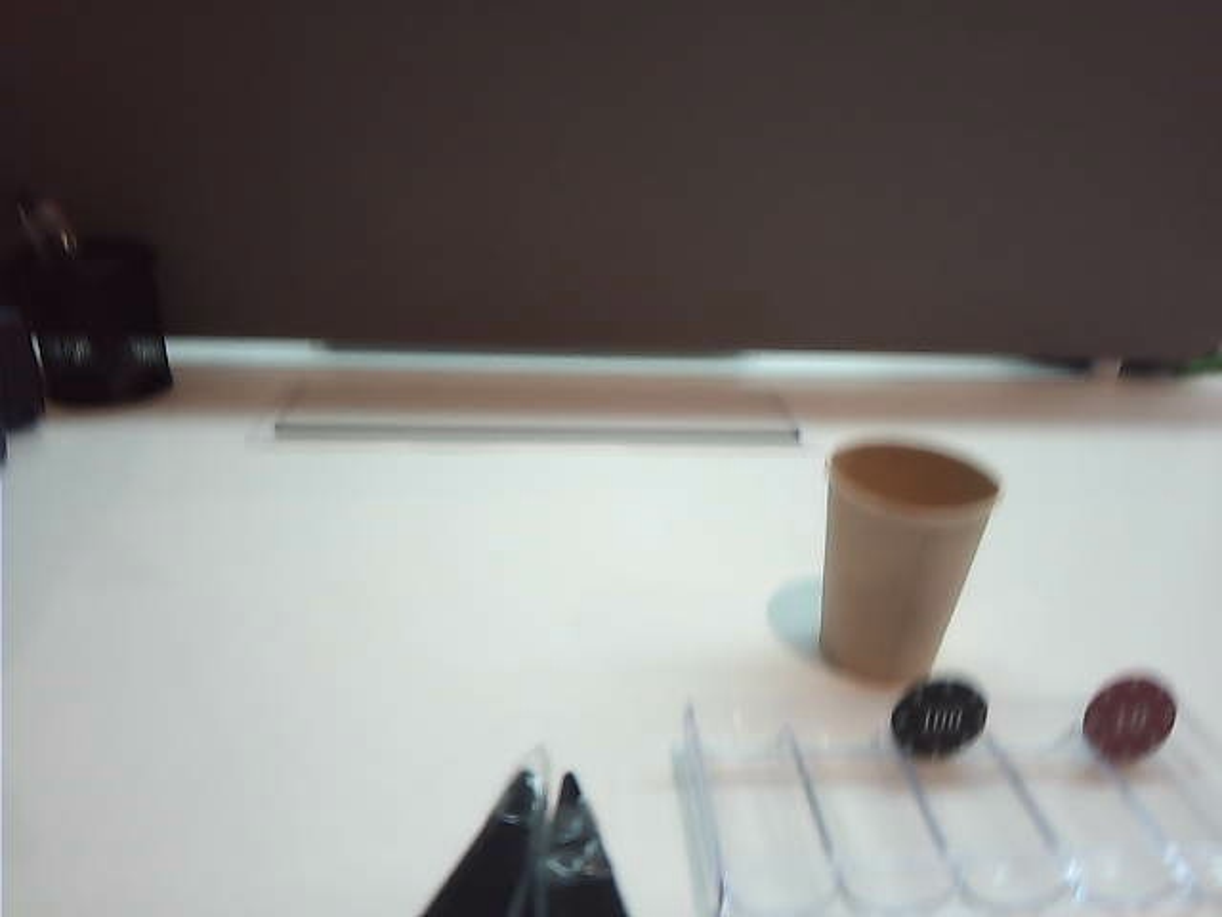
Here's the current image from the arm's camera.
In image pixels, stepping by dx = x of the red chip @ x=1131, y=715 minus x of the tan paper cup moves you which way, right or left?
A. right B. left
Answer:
A.
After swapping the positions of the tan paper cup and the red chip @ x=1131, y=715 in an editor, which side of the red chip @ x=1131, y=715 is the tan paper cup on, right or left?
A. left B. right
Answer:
B.
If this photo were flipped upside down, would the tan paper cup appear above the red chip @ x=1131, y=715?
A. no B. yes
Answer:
A.
